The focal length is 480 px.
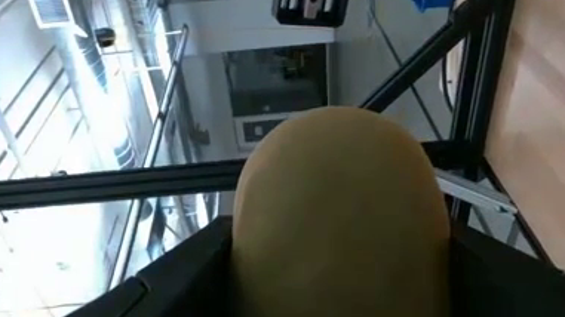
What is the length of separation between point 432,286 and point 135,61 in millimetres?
5249

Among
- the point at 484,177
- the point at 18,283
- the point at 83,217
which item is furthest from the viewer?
the point at 83,217

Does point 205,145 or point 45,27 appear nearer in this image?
point 45,27

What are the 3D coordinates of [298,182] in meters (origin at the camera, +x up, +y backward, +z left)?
(-0.004, -0.087, -0.003)

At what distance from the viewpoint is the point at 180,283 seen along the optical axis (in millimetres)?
71

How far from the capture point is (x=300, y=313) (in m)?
0.083

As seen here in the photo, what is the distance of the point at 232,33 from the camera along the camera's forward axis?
5.418m

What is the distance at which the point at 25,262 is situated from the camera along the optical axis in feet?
11.844

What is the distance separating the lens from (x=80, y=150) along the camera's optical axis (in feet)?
15.387

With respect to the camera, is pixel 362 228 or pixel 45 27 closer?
pixel 362 228

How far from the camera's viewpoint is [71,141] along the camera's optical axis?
4525mm

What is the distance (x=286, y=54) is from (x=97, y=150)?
236.8 cm

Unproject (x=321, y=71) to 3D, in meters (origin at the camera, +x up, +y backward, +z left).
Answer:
(1.028, -5.651, -0.454)

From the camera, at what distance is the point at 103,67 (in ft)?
15.053

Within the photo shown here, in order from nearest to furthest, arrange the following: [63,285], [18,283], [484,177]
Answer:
[484,177] < [18,283] < [63,285]

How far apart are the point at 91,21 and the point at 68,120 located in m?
0.980

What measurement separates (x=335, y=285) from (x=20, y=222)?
3996mm

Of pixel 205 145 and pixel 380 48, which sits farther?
pixel 205 145

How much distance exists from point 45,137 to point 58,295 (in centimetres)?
135.8

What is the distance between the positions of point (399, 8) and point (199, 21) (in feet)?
8.045

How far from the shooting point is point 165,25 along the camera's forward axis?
17.561 ft

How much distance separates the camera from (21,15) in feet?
12.749

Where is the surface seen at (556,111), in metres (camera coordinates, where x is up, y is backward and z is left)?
(0.046, -0.468, -0.271)
